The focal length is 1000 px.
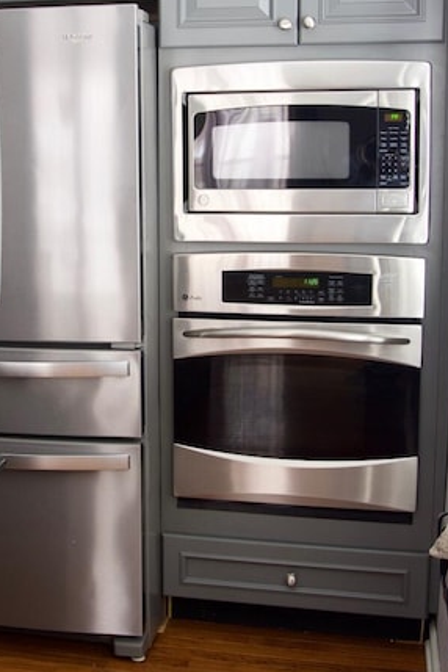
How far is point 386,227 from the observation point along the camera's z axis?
8.94ft

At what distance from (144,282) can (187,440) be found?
503mm

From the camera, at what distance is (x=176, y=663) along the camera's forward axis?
2.87 meters

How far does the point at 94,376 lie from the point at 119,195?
500 mm

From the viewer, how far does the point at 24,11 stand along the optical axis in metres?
2.56

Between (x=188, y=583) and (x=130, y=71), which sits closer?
(x=130, y=71)

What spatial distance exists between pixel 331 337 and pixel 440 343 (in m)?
0.30

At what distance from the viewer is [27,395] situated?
108 inches

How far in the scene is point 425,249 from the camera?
2749mm

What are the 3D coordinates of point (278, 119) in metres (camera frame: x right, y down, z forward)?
(0.15, -0.59, 2.71)

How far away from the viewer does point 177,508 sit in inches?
118

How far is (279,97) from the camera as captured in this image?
2.70 metres

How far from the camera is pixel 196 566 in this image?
3.00 meters

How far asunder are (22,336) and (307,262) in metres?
0.81

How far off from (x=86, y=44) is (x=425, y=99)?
90 centimetres

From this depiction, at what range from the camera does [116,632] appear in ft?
9.29

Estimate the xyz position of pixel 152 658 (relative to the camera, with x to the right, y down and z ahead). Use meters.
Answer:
(-0.21, 0.91, 2.89)

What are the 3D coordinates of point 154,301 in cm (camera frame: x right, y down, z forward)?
(-20, -10, 280)

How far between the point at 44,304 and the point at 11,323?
0.36 ft
